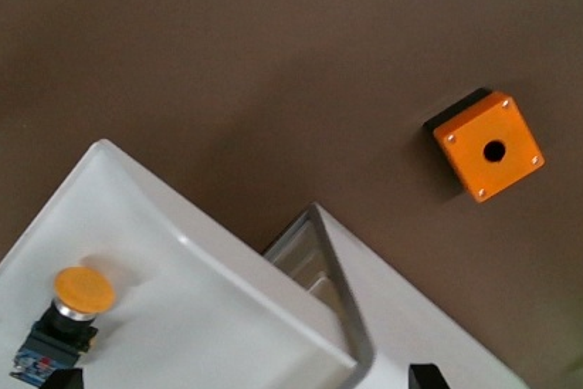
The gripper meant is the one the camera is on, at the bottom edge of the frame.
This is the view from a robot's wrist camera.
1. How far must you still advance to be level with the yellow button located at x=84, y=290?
18.0 centimeters
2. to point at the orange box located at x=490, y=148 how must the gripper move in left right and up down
Right by 21.1 centimeters; up by 4.3 centimeters
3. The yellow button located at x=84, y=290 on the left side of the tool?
Yep
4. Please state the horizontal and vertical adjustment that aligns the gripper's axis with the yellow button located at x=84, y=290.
Left by 11.4 centimeters; down by 3.4 centimeters
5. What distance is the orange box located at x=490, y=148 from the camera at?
52.4 centimeters
